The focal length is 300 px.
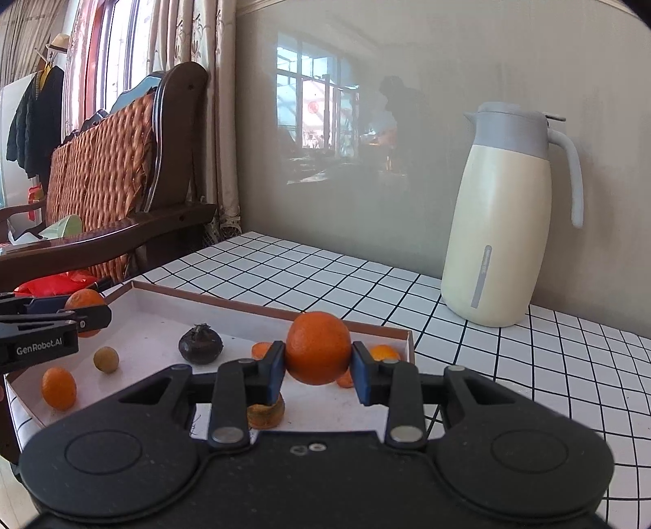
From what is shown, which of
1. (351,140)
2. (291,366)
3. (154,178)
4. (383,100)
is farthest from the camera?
(154,178)

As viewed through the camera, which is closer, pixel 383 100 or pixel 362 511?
pixel 362 511

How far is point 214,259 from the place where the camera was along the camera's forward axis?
51.6cm

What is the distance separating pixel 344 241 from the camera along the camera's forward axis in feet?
1.919

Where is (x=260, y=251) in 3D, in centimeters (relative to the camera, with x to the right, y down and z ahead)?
(-10.6, -4.8, 55.9)

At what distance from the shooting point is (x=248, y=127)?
0.617 meters

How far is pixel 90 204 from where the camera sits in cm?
72.8

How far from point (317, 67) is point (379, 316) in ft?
1.540

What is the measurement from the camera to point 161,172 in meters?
0.549

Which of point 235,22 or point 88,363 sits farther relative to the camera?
point 235,22

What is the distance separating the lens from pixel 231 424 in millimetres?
60

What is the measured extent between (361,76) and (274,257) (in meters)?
0.363

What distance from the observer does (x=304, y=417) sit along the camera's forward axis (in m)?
0.226

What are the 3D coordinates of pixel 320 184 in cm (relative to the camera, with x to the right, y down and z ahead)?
(0.6, -17.9, 57.2)

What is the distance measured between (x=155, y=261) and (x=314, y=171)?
373mm

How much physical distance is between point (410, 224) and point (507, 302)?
0.758ft

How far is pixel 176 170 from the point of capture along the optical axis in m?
0.580

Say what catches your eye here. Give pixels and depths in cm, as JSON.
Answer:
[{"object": "white tiled table", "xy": [509, 366], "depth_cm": 27.2}, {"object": "cream thermos jug", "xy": [501, 228], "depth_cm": 29.5}, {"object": "dark fruit", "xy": [200, 344], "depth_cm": 26.8}]
